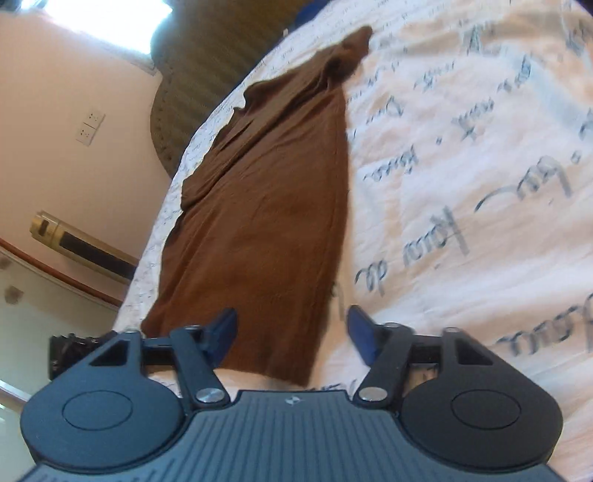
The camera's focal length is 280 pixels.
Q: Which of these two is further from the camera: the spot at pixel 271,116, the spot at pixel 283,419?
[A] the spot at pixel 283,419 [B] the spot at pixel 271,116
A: B
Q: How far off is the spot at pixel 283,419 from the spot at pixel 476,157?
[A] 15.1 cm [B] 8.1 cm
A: A
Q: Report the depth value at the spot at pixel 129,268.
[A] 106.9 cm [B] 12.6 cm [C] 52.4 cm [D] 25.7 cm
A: A
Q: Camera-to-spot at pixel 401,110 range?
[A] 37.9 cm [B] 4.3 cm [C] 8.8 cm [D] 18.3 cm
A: D
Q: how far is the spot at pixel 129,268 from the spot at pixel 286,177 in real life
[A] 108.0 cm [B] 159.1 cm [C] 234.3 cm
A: A
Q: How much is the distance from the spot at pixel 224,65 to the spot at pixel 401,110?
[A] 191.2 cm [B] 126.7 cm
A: B
